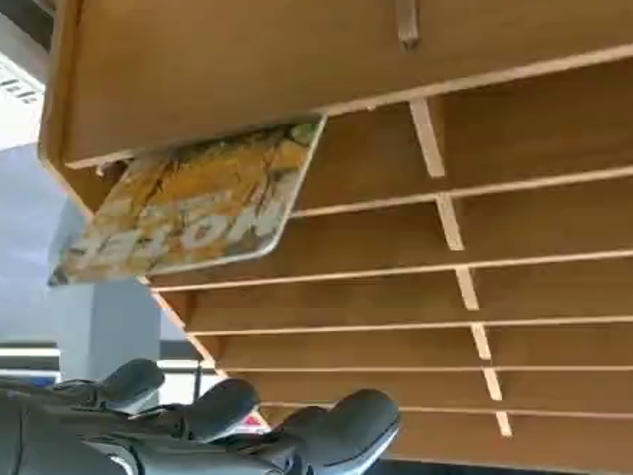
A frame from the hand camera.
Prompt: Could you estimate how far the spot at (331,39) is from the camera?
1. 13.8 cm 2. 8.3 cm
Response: 1. 13.8 cm

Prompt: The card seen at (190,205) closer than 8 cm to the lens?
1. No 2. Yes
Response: 1. No

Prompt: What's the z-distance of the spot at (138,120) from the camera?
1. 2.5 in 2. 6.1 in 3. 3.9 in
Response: 2. 6.1 in

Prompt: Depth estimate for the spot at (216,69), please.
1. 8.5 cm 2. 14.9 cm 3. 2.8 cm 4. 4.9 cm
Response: 2. 14.9 cm

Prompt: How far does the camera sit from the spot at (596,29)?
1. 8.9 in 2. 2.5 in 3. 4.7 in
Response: 3. 4.7 in

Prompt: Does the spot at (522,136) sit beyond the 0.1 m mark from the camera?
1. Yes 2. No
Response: 1. Yes

